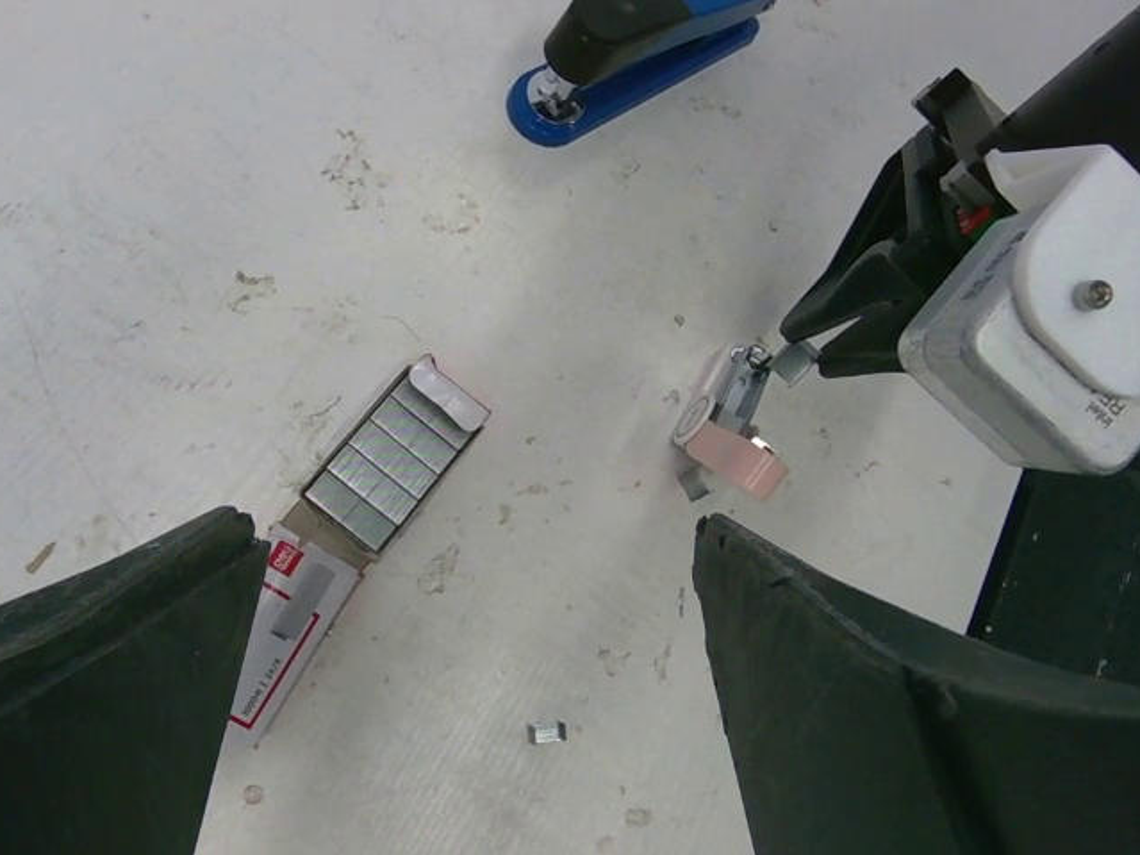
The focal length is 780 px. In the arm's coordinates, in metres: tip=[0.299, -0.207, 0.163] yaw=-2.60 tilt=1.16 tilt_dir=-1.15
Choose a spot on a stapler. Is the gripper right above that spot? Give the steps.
Stapler: pixel (627, 45)
Where the gripper would land: (378, 581)
Error right in the picture: about 0.083 m
Error up in the picture: about 0.212 m
Picture right, in the arm's axes = (cos(yaw), sin(yaw)) = (cos(-2.60), sin(-2.60)) = (-0.857, -0.516)
Picture up, in the arm's axes = (-sin(yaw), cos(yaw)) = (0.516, -0.857)
Move = error right * picture right + error up * picture up = 0.083 * (-0.857, -0.516) + 0.212 * (0.516, -0.857) = (0.038, -0.225) m
Goal = tip + move = (0.299, -0.207) + (0.038, -0.225) = (0.337, -0.432) m
Length of the move = sqrt(0.038^2 + (-0.225)^2) = 0.228 m
Lined up (within 0.02 m)? 0.228 >= 0.02, so no
